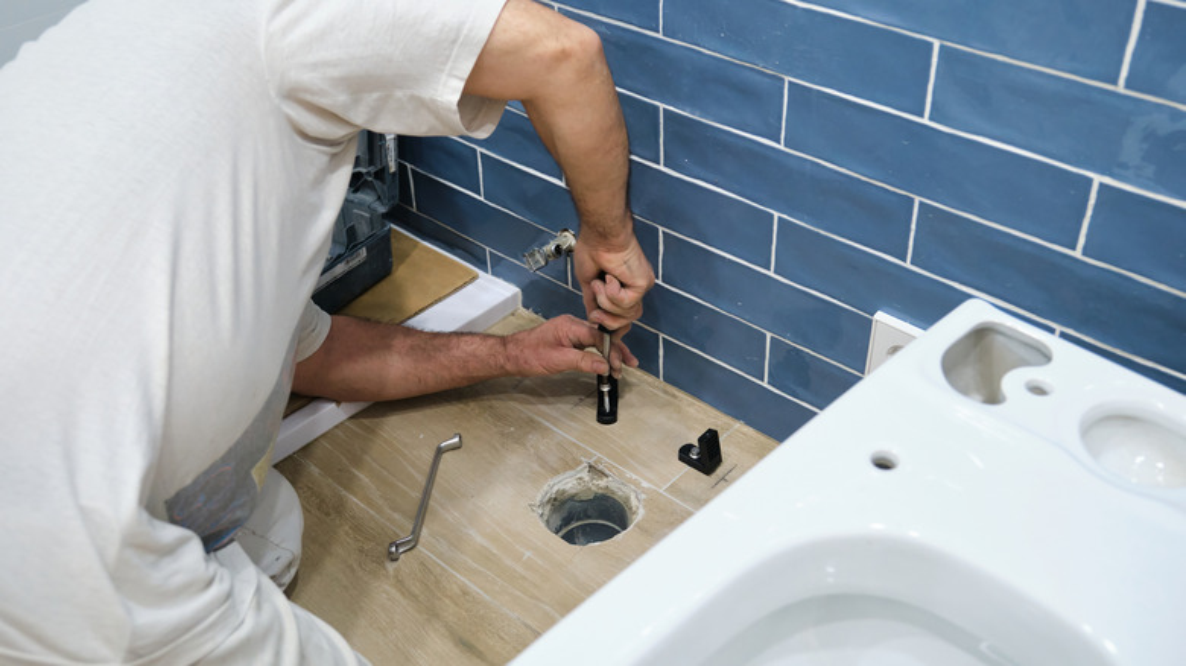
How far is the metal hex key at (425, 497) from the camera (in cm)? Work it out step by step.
Opposite edges: (457, 433), (395, 562)
Physical size ≈ 16.6 cm
Size in the image = sqrt((457 - 395)^2 + (562 - 433)^2) = 143 px
Focal length ≈ 1120 px
Depth = focal length * physical size / size in the image = 1120 * 16.6 / 143 = 130.0 cm
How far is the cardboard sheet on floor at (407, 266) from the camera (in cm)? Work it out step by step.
Opposite edges: (286, 414), (475, 270)
Physical size ≈ 34.9 cm
Size in the image = sqrt((475 - 286)^2 + (414 - 270)^2) = 238 px
Depth = focal length * physical size / size in the image = 1120 * 34.9 / 238 = 164.2 cm
